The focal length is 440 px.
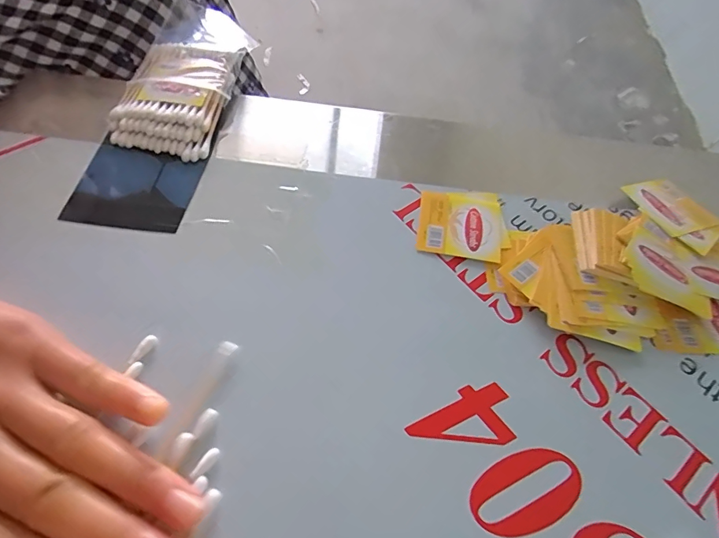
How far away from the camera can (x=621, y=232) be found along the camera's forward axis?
22.6 centimetres

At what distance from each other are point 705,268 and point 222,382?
24.0 centimetres

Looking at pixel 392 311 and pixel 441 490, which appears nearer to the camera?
pixel 441 490

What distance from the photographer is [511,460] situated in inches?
6.85

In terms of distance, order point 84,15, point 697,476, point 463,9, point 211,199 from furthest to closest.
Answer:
point 463,9 > point 84,15 > point 211,199 > point 697,476

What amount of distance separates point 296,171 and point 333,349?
107 millimetres

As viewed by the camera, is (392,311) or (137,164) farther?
(137,164)

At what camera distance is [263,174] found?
0.25 metres

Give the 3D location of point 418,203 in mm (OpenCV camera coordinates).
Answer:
(32, -36, 243)

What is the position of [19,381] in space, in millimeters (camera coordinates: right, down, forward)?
(-121, 40, 158)

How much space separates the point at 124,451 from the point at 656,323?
0.763ft

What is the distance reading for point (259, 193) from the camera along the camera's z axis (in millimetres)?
239

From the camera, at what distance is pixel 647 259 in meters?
0.22

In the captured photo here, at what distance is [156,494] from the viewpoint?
14.7 cm

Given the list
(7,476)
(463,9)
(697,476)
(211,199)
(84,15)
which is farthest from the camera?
(463,9)

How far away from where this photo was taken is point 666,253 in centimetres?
22.3

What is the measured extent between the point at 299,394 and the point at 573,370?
122mm

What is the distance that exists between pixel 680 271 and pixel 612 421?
0.295ft

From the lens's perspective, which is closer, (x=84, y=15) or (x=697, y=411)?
(x=697, y=411)

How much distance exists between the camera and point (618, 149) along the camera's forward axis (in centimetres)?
105.2

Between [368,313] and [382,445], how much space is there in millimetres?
58

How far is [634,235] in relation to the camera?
0.744 ft

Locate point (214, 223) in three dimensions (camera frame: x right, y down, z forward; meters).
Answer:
(-0.074, -0.023, 0.224)
